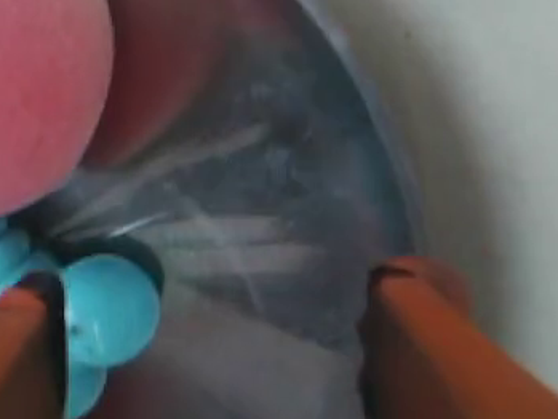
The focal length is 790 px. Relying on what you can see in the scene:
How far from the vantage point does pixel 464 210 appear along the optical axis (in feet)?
0.67

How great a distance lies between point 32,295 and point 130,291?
0.386ft

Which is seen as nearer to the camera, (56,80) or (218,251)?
(56,80)

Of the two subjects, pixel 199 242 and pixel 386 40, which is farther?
pixel 199 242

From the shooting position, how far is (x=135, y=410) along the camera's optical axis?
0.834ft

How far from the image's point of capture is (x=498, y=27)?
0.19 m

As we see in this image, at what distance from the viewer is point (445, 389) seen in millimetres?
91

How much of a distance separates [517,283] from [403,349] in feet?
0.36

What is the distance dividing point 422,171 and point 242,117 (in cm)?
5.0

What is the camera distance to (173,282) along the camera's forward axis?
0.24 metres

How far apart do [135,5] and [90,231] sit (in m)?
0.07

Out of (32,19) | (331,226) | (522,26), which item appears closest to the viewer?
(32,19)

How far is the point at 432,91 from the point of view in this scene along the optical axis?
0.653ft

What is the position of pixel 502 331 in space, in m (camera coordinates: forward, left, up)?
(0.211, -0.057, -0.031)

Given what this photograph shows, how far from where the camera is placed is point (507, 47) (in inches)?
7.53

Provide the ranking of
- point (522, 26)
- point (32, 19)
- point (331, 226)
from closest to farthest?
1. point (32, 19)
2. point (522, 26)
3. point (331, 226)

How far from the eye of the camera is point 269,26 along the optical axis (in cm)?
20.4

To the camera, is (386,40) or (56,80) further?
(386,40)

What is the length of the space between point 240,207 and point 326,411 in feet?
0.21

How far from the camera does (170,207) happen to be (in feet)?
0.76

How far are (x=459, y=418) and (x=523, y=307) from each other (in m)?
0.13

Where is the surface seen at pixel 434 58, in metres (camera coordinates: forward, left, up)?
(0.197, -0.039, 0.038)

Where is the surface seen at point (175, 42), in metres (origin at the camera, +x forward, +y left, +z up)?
(0.215, 0.029, 0.046)
